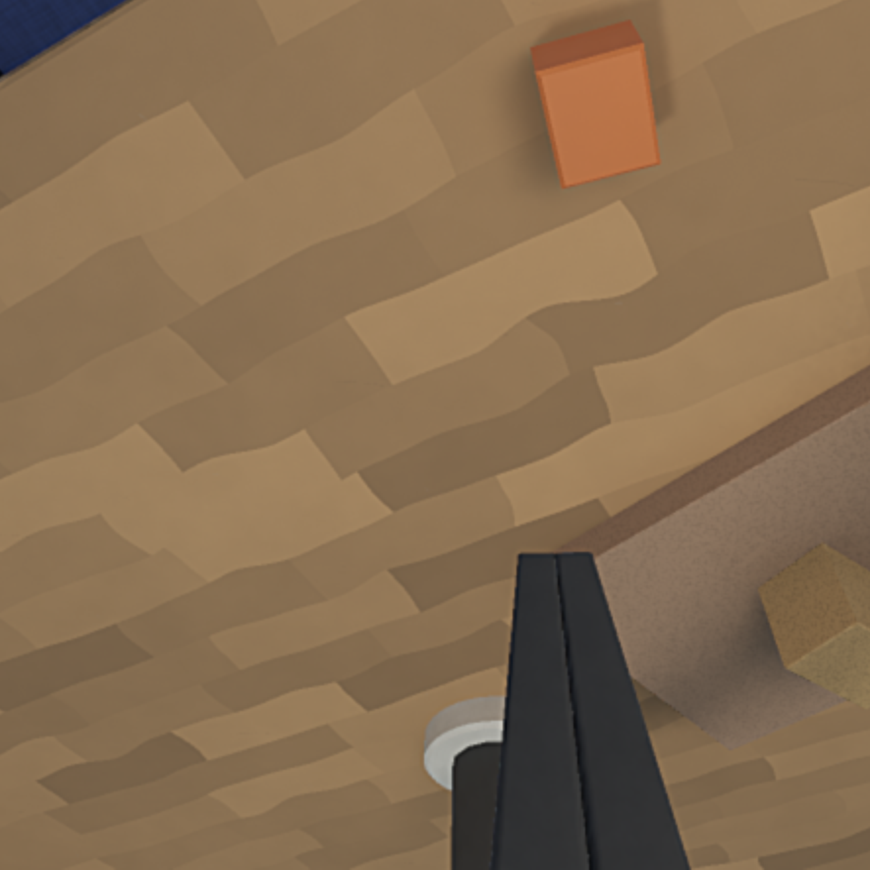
Along the direction of approach, how far does the box at <861, 491> lie ahead of the tips (millimetres)?
206
Along the direction of approach, how far does the box at <845, 627> lie ahead of the tips (millimetres)?
157
Along the direction of approach, how far does the block at <598, 103> lie ahead of the tips (millimetres)?
199
Along the direction of approach, how far does the spot at <69, 183> lie ahead of the tips (millimetres)?
226
